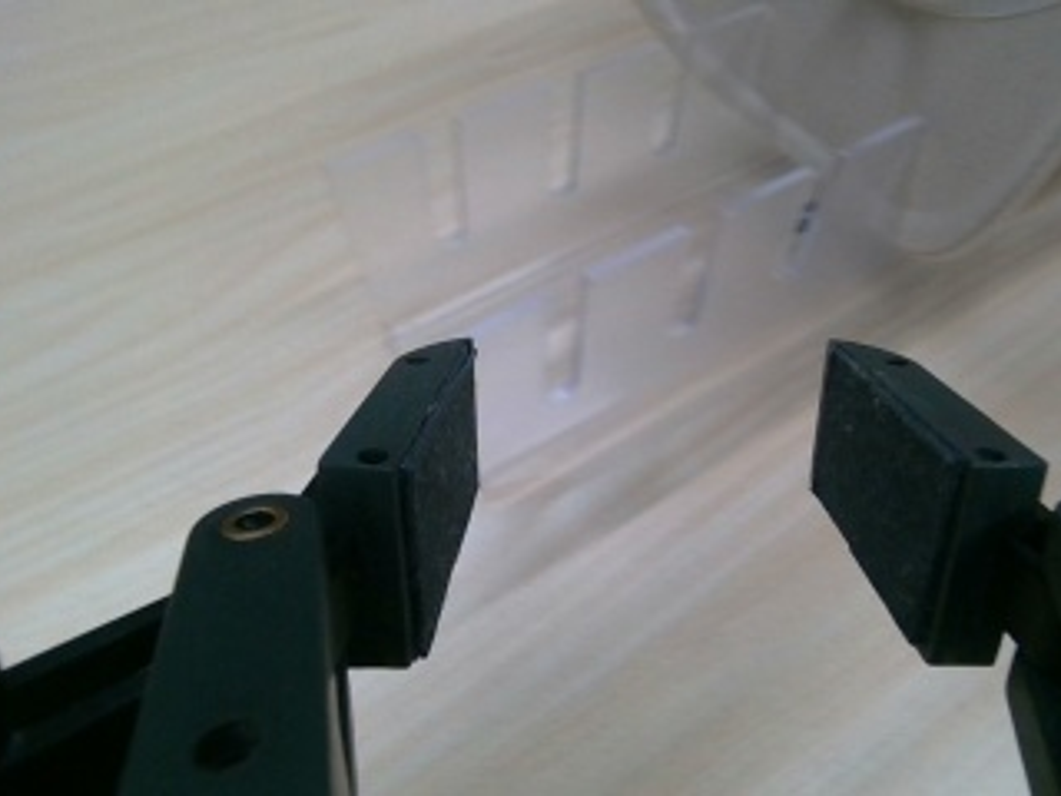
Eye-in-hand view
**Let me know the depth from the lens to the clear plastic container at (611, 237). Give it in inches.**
The image puts the clear plastic container at (611, 237) at a depth of 9.9 inches.

